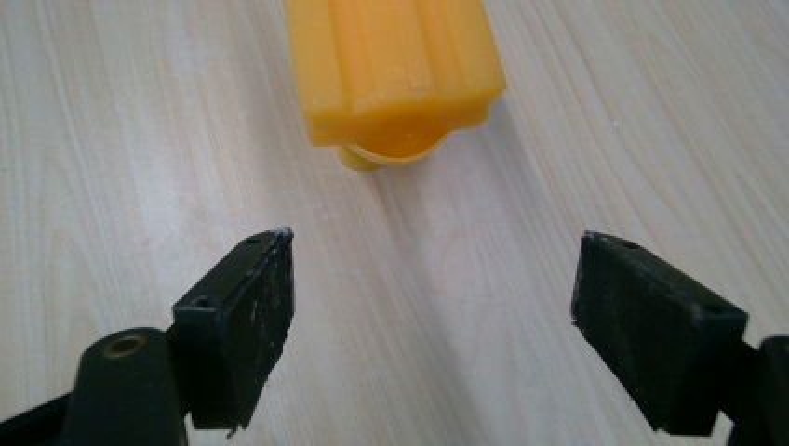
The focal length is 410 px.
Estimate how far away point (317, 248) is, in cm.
20.5
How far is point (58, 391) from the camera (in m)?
0.18
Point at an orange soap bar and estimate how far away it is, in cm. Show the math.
Position in the image: (401, 80)
Edge pixels: (296, 84), (505, 84)
Size in the image = 505 − 296 = 209 px
True size ≈ 7.1 cm
Distance from the camera = focal length × true size / size in the image = 410 × 7.1 / 209 = 13.9 cm
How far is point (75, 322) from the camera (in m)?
0.19
